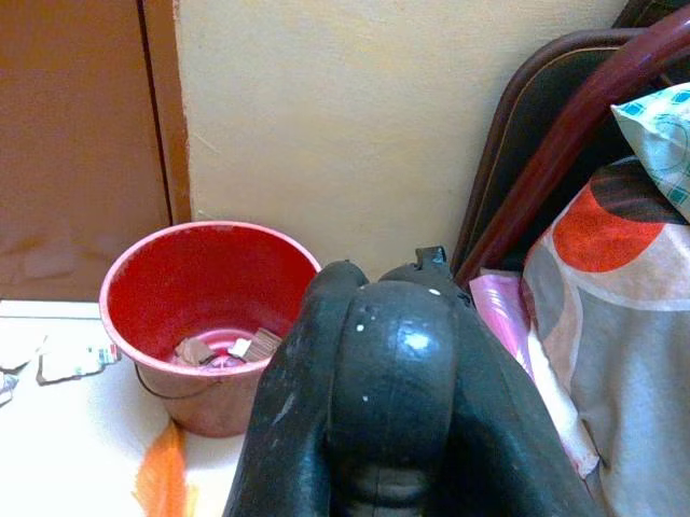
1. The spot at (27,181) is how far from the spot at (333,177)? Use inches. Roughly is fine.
Approx. 18in.
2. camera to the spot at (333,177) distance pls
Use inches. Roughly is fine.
Approx. 27in.
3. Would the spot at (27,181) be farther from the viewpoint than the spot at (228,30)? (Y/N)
Y.
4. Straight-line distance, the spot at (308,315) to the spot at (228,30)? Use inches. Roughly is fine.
Approx. 22in.
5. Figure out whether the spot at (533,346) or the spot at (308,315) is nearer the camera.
The spot at (308,315).
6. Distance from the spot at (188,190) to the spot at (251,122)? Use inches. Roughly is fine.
Approx. 6in.
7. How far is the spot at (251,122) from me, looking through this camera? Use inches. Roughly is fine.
Approx. 24in.
